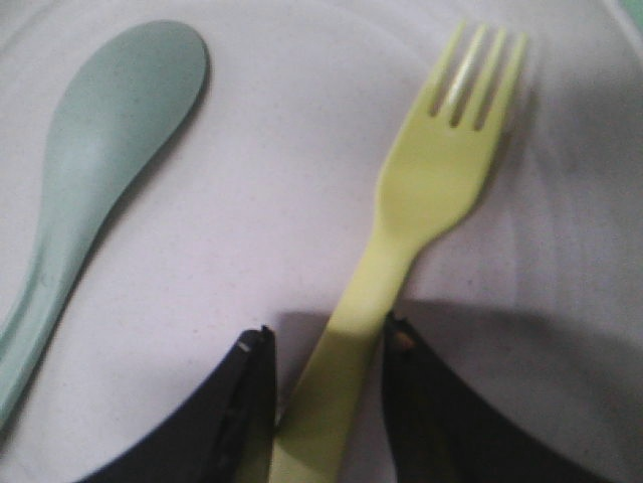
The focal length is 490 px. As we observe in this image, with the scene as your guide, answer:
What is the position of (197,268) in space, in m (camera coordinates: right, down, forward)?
(-0.035, 0.011, 0.144)

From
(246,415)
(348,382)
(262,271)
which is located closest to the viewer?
(246,415)

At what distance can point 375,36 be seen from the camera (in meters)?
0.141

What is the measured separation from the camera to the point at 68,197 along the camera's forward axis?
142 millimetres

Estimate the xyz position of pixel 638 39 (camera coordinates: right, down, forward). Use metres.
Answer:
(0.075, -0.045, 0.117)

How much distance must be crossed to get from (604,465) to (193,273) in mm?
111

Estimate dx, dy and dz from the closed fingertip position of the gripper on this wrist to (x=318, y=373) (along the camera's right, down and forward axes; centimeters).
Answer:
(-0.3, 0.3, 0.5)

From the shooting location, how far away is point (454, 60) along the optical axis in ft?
0.432

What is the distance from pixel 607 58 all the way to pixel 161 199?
0.406 ft

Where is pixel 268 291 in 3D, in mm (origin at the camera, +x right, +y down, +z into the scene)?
(-14, 17, 140)

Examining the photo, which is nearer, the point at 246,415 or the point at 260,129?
the point at 246,415

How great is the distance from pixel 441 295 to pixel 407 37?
7.2cm

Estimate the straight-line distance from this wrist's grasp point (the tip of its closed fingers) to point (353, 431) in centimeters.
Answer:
1.9

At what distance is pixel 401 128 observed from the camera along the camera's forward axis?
0.137 m

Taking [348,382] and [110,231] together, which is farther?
[110,231]

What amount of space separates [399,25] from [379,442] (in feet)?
0.363

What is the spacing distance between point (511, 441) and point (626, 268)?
64 millimetres

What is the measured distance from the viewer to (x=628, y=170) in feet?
0.381

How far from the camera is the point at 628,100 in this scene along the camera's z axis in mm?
118

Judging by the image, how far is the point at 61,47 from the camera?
0.505 ft

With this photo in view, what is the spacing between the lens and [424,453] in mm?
67

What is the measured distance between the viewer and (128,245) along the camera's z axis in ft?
0.484

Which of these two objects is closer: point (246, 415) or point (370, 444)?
point (246, 415)

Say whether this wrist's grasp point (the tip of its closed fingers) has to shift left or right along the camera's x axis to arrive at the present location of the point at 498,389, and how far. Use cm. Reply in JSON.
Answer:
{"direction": "right", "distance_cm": 4.0}

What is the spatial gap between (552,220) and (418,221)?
32 millimetres

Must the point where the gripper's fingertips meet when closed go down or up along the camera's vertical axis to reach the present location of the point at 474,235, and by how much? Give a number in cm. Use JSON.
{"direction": "up", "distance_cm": 3.0}

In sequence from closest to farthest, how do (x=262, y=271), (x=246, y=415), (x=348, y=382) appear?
(x=246, y=415), (x=348, y=382), (x=262, y=271)
